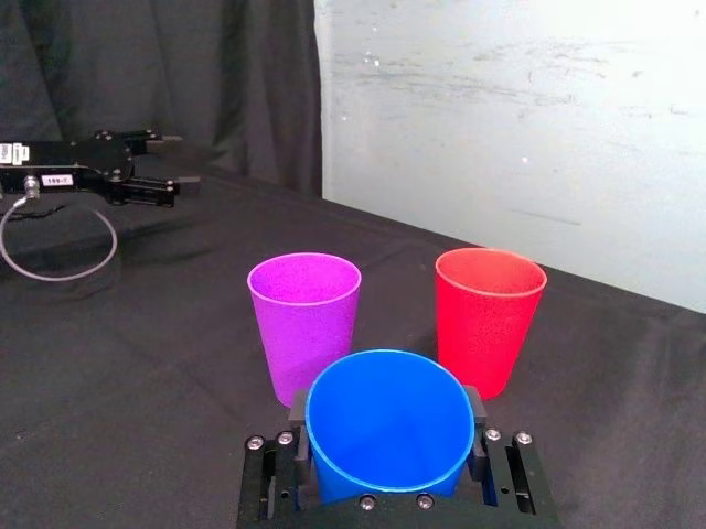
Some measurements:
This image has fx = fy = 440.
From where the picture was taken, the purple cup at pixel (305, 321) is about 0.222 m away.
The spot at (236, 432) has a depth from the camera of 0.246 m.
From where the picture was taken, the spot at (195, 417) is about 0.256 m away.
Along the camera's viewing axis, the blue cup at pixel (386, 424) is 0.188 m out.
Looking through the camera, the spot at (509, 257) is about 0.277 m away.
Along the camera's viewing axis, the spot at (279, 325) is 0.227 m out.
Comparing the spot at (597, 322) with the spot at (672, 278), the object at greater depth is the spot at (672, 278).
